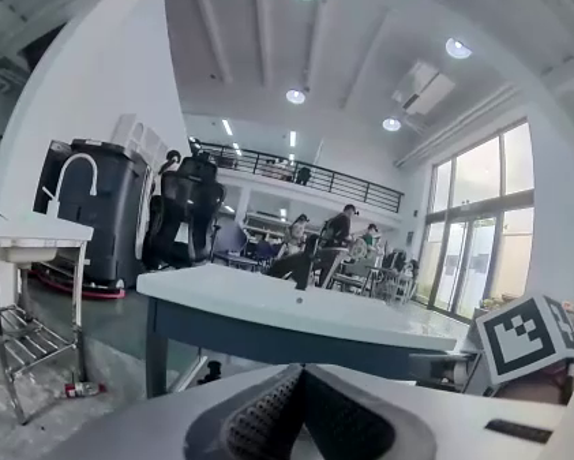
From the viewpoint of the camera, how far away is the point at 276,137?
6648 mm

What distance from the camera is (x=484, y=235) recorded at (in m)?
3.22

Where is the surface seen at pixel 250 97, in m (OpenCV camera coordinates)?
(-1.197, -4.263, 6.197)

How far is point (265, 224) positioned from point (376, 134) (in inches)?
187.90

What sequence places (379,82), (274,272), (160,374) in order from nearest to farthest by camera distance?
1. (160,374)
2. (274,272)
3. (379,82)

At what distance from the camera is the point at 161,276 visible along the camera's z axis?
392mm

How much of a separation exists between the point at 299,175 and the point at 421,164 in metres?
3.88

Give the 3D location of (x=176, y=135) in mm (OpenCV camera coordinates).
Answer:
(-2169, -1908, 3773)

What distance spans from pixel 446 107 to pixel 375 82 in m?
1.98

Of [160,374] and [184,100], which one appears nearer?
[160,374]

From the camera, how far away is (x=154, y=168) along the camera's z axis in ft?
9.89

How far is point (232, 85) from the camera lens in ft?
19.88

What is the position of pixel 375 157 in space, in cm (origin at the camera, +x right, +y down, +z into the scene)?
(291.4, -250.1, 651.5)

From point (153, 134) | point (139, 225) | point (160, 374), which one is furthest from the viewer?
point (153, 134)

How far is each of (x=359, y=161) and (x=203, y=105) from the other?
536.1cm

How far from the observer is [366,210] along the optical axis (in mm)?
6230

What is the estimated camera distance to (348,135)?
6.45m

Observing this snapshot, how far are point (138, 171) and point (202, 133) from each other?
20.286 feet

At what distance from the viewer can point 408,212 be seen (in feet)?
19.15

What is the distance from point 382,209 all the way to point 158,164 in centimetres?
597.5

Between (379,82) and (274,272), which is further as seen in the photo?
(379,82)

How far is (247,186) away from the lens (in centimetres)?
641.6

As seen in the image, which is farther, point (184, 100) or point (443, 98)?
point (184, 100)
